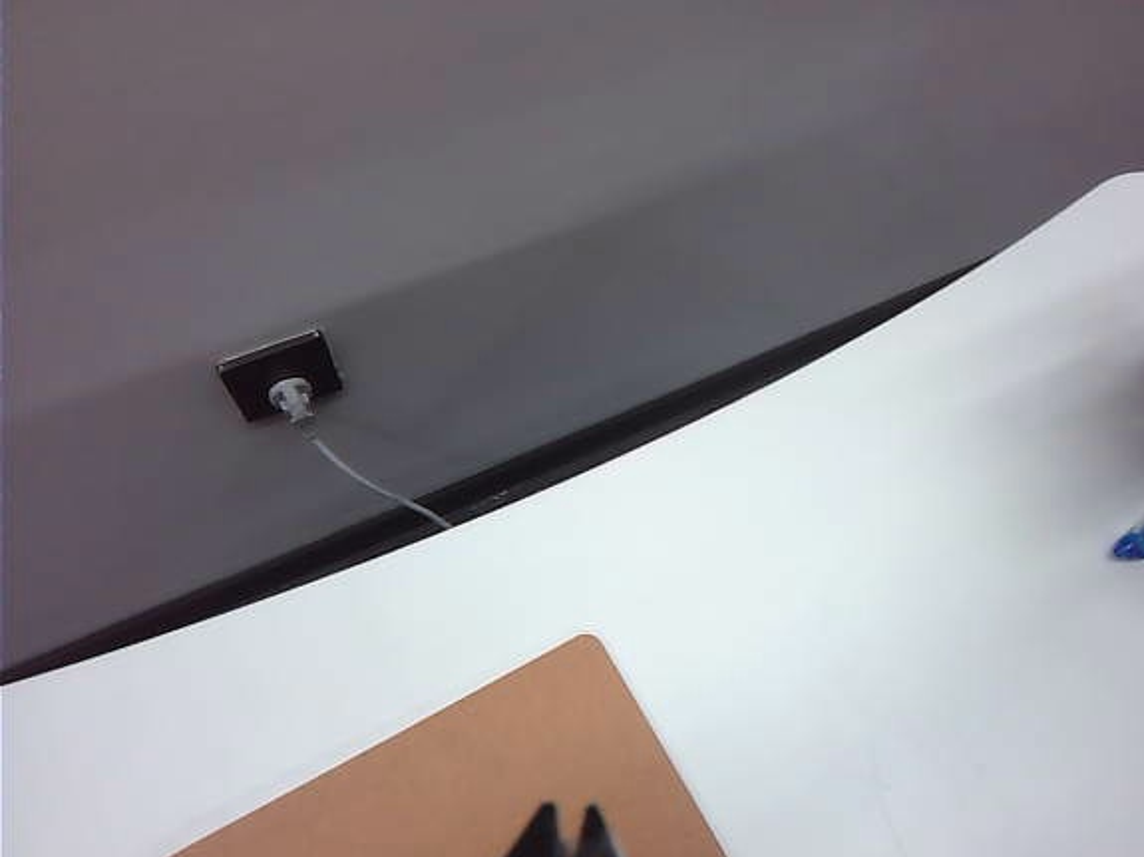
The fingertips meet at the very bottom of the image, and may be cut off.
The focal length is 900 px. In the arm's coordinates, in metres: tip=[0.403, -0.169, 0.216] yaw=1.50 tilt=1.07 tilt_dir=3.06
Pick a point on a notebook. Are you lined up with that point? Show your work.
Notebook: pixel (400, 816)
Where the gripper would land, going straight down: below the picture
Offset right in the picture ≈ -0.078 m
Offset up in the picture ≈ 0.054 m
Picture right, in the arm's axes = (cos(yaw), sin(yaw)) = (cos(1.50), sin(1.50)) = (0.071, 0.997)
Picture up, in the arm's axes = (-sin(yaw), cos(yaw)) = (-0.997, 0.071)
Move = offset right × picture right + offset up × picture up = -0.078 × (0.071, 0.997) + 0.054 × (-0.997, 0.071) = (-0.059, -0.074) m
Target = tip + move = (0.403, -0.169) + (-0.059, -0.074) = (0.344, -0.243) m
Distance to move = √((-0.059)² + (-0.074)²) = 0.095 m
Lined up (within 0.02 m)? 0.095 ≥ 0.02, so no
